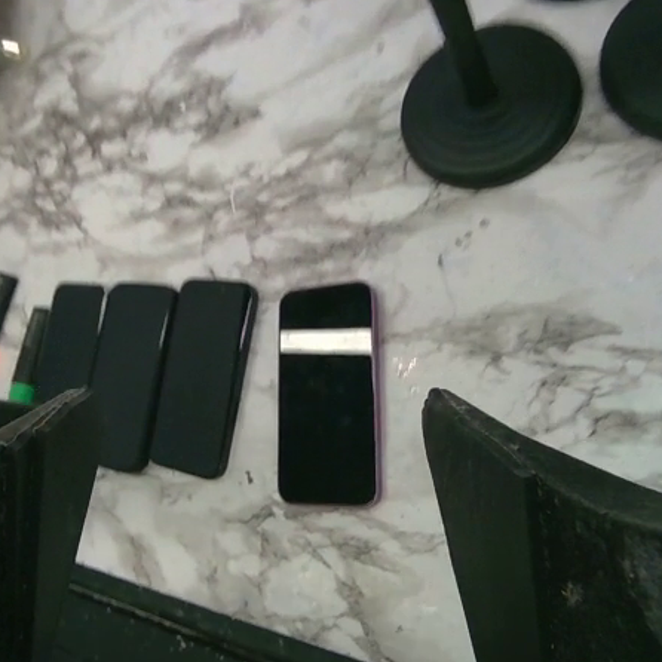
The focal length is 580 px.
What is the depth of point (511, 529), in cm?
9.1
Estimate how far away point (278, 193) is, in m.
0.45
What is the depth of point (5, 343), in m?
0.57
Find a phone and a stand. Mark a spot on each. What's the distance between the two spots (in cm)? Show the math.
Phone: at (328, 419), depth: about 37.9 cm
Stand: at (493, 103), depth: about 36.2 cm
Difference in the image plane: about 22.5 cm
Depth difference = 37.9 - 36.2 = 1.7 cm
Distance = sqrt(difference in the image plane^2 + depth difference^2) = sqrt(22.5^2 + 1.7^2) = 22.6 cm
